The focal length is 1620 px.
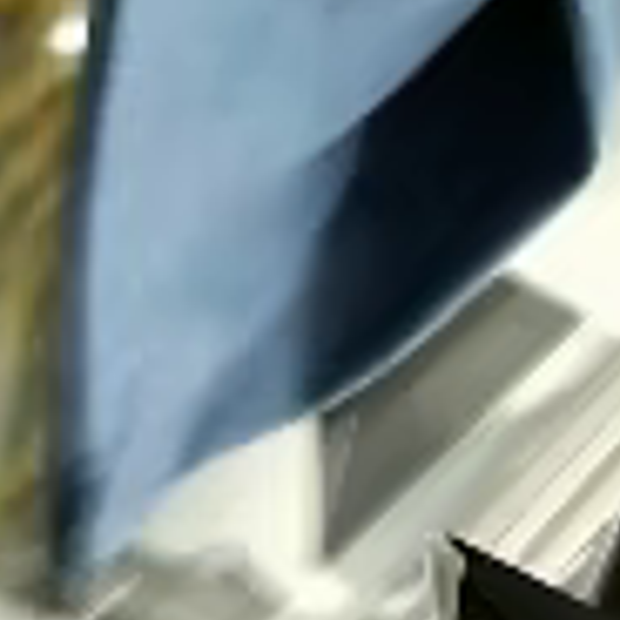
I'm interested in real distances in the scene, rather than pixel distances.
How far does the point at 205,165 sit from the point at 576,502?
28.8 centimetres

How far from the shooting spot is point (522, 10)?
358 millimetres

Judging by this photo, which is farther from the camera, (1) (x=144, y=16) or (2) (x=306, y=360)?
(2) (x=306, y=360)

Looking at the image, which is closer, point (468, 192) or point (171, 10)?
point (171, 10)

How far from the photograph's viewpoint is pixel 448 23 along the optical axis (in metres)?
0.33

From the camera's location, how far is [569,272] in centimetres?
46.2

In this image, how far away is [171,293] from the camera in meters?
0.28

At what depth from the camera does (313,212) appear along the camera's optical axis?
319mm

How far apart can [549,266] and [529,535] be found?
9.8 centimetres

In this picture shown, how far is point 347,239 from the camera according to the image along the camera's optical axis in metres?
0.34

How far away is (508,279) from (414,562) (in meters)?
0.08

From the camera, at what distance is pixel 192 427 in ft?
1.04

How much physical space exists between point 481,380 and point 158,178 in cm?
17.7

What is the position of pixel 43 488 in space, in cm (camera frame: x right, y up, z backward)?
(-4.6, -3.1, -27.8)

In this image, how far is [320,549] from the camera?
0.36m

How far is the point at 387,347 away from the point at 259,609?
0.07m

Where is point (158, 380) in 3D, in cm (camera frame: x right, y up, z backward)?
(-2.8, -1.3, -29.6)

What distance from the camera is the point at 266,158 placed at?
0.951ft

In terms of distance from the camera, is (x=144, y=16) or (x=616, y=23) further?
(x=616, y=23)

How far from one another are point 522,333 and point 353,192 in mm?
122

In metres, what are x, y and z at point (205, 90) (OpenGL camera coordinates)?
(-0.017, 0.035, -0.261)
